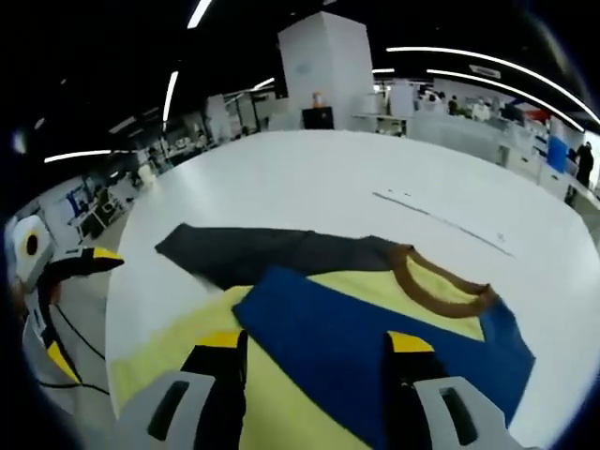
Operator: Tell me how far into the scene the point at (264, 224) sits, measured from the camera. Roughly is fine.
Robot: The depth is 34 centimetres.
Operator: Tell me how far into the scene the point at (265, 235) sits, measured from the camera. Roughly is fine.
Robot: The depth is 31 centimetres.
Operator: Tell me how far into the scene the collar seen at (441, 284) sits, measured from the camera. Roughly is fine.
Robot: The depth is 19 centimetres.
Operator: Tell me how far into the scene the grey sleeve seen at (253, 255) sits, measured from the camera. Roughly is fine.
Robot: The depth is 28 centimetres.
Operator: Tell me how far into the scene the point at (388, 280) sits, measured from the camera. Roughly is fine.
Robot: The depth is 21 centimetres.
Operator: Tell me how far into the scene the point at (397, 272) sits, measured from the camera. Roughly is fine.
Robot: The depth is 21 centimetres.
